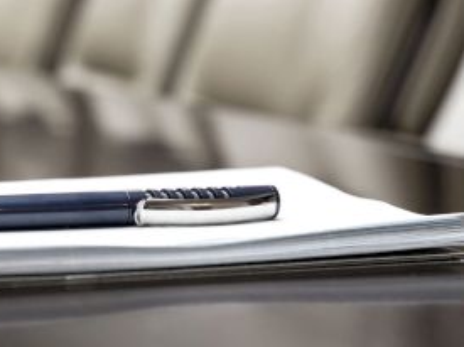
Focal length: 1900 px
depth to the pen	61.5 cm
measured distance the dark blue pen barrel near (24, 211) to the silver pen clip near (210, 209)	6.4 cm
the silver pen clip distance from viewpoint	62.8 cm
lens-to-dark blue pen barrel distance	60.6 cm
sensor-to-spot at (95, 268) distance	59.1 cm
